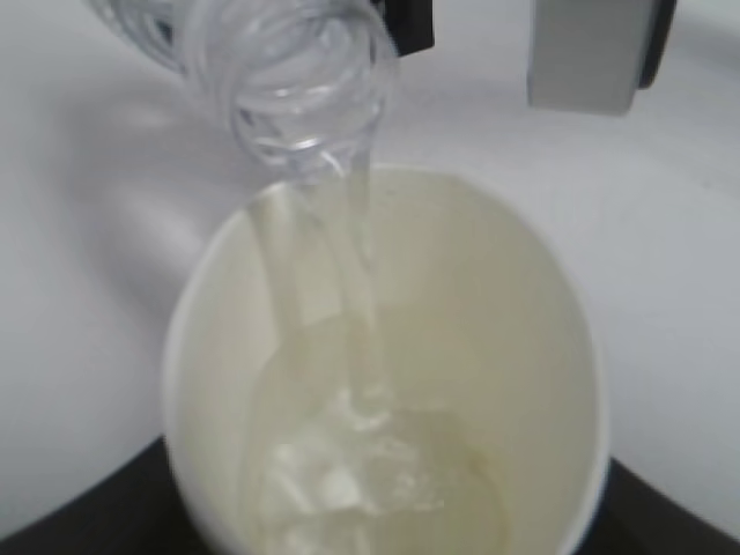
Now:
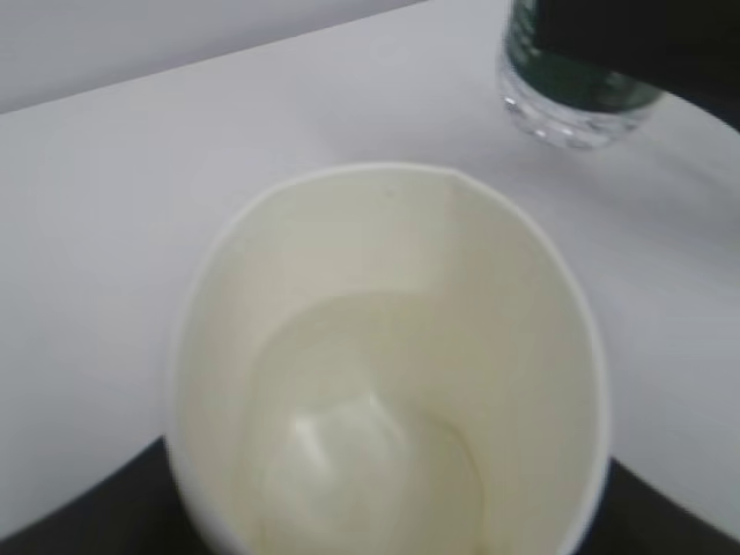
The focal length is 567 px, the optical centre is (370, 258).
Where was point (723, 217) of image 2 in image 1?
[456, 92]
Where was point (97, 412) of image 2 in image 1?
out of view
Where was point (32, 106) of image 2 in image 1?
out of view
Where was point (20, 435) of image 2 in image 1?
out of view
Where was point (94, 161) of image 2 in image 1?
out of view
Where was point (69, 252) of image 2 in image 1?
out of view
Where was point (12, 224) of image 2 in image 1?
out of view
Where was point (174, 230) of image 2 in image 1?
out of view
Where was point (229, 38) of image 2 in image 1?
out of view
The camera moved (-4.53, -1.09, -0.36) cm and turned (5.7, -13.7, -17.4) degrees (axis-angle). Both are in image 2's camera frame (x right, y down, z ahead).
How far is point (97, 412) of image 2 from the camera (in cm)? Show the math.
Match in image 1: out of view, so can't triangulate
Depth ≈ 22.4 cm
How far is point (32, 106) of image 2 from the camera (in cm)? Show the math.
Match in image 1: out of view, so can't triangulate
Depth ≈ 36.3 cm
